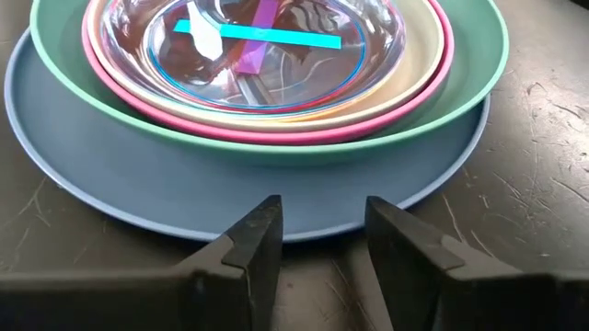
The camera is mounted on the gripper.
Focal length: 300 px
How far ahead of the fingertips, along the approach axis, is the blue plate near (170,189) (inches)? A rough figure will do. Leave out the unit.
1
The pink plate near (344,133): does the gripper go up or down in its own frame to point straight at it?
up
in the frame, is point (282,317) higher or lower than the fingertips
lower
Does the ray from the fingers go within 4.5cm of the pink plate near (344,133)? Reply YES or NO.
YES
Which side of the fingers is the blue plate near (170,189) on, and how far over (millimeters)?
left 66
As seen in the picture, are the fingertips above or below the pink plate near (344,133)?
below
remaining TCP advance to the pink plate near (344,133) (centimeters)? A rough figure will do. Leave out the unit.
2
